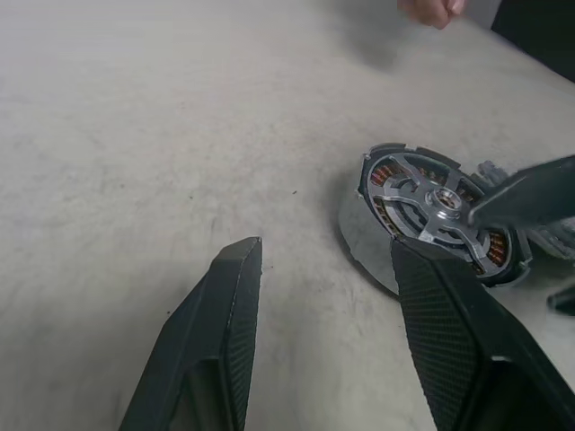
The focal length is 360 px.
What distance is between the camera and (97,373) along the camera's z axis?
10.6cm

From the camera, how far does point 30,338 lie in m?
0.108

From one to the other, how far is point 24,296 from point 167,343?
8.5cm

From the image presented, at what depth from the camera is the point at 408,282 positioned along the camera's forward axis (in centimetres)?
9.1

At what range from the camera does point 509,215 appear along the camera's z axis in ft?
0.503

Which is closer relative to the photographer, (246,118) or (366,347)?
(366,347)

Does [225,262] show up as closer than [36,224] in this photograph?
Yes

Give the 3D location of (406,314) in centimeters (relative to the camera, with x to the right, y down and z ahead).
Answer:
(3.2, 2.6, 9.5)

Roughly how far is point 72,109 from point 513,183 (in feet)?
0.701

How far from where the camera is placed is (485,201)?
0.156m

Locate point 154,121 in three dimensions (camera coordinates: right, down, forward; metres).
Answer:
(-0.072, -0.051, 0.191)

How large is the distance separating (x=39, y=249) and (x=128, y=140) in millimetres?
71

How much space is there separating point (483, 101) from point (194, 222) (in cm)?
31.7

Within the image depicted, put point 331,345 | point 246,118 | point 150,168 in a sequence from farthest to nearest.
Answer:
1. point 246,118
2. point 150,168
3. point 331,345

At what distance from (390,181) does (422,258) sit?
0.091m

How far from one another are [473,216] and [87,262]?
0.159 meters

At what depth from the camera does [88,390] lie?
0.338 feet

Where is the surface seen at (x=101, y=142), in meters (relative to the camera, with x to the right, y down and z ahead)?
(-0.090, -0.036, 0.172)

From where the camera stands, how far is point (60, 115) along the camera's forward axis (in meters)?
0.178

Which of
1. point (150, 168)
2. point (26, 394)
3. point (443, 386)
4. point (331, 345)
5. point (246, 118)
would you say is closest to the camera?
point (443, 386)

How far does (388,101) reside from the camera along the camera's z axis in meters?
0.282

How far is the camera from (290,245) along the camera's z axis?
0.530 feet

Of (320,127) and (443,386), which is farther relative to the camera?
(320,127)
